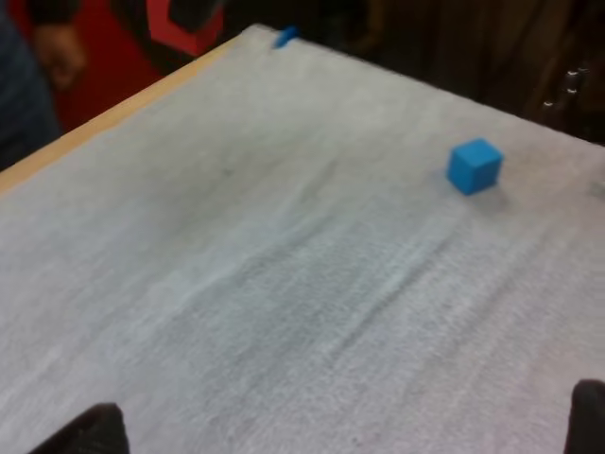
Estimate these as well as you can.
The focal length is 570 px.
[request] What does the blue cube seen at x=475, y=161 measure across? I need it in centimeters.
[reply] 5.6 centimeters.
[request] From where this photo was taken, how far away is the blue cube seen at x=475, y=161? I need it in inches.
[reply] 21.7 inches.
